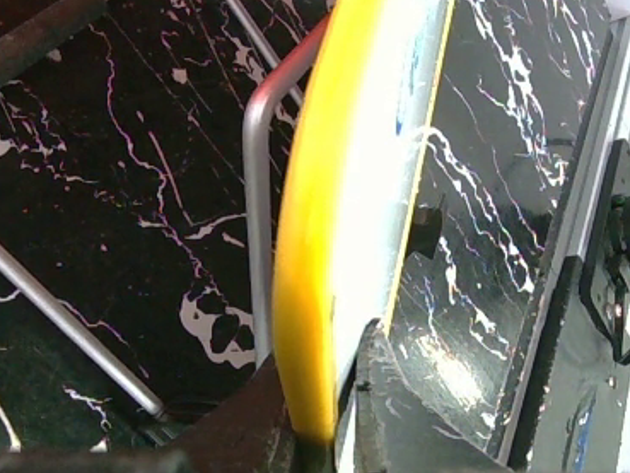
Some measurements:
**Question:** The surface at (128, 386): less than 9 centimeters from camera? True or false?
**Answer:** False

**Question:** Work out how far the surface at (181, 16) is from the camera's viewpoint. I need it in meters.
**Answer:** 0.259

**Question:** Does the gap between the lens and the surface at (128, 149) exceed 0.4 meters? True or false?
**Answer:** False

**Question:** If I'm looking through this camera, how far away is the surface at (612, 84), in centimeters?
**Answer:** 62.2

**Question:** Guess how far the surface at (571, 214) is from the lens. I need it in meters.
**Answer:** 0.493

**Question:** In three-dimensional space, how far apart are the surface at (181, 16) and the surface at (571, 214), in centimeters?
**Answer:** 34.4

